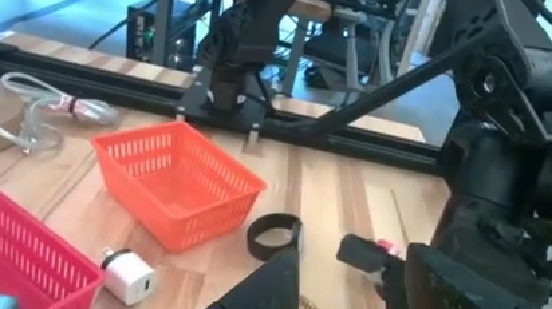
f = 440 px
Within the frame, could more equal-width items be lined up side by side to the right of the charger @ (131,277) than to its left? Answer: yes
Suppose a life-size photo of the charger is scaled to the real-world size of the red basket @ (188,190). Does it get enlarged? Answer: yes
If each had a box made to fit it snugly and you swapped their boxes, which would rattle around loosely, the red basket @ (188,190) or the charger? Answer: the charger
